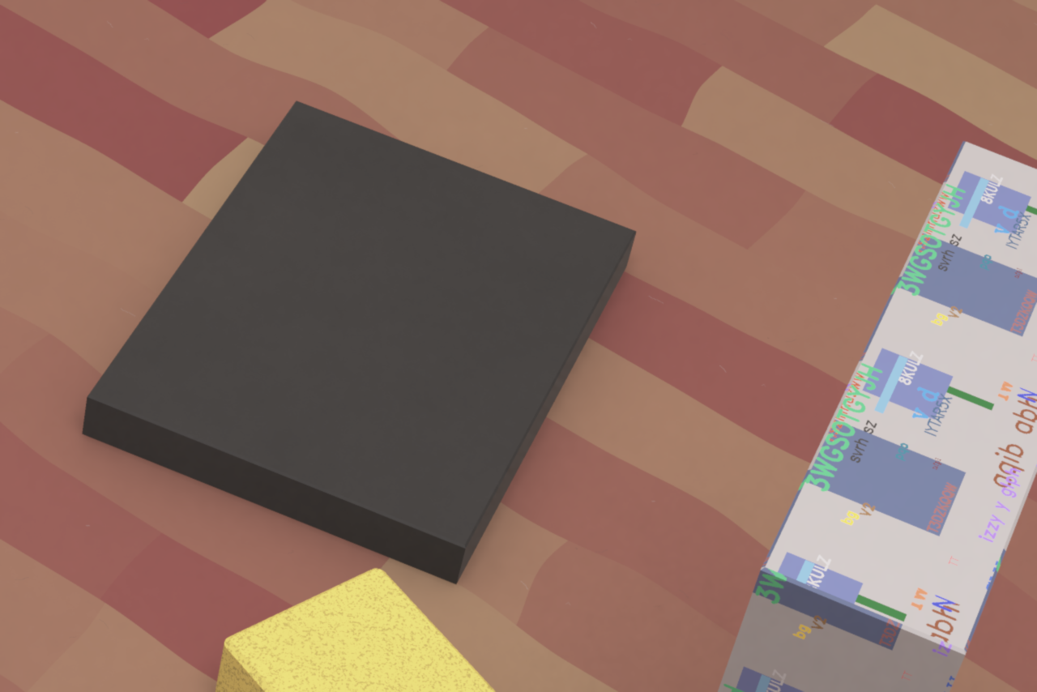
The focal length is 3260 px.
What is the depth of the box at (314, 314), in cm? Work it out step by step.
Actual size ≈ 15.2 cm
Endpoints: (183, 261), (549, 409)
Size in pixels = √((549 - 183)² + (409 - 261)²) = 395 px
Distance = focal length · actual size / size in pixels = 3260 · 15.2 / 395 = 125.4 cm
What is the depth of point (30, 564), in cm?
115.8
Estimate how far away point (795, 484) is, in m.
1.259
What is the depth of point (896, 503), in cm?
83.9
